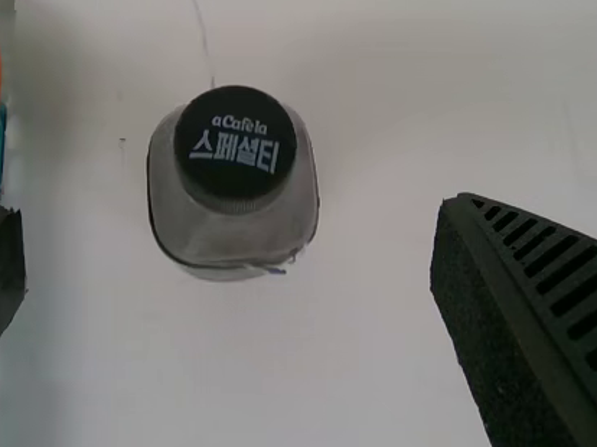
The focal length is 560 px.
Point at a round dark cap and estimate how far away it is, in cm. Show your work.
Pixel: (235, 146)
Edge pixels: (175, 142), (296, 142)
Size in pixels = 296 - 175 = 121 px
Real size ≈ 3.8 cm
Depth = focal length × real size / size in pixels = 560 × 3.8 / 121 = 17.6 cm
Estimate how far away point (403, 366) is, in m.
0.320
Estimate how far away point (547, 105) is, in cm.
37.3
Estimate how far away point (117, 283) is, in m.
0.321
